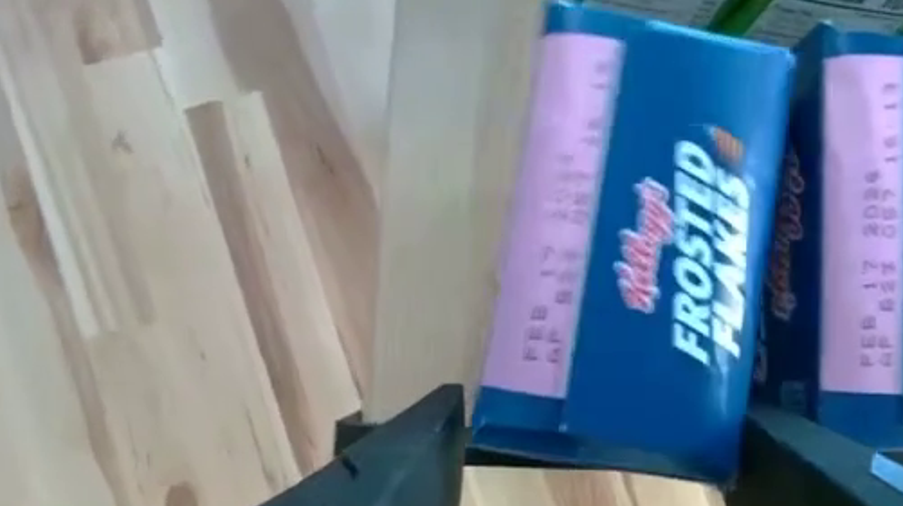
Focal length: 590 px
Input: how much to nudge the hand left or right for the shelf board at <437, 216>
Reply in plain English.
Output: Roughly 47 millimetres left for the shelf board at <437, 216>.
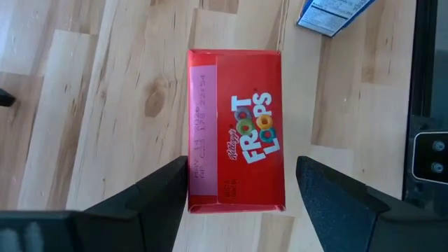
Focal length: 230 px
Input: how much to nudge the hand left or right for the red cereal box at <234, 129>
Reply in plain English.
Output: Roughly 6 millimetres left for the red cereal box at <234, 129>.
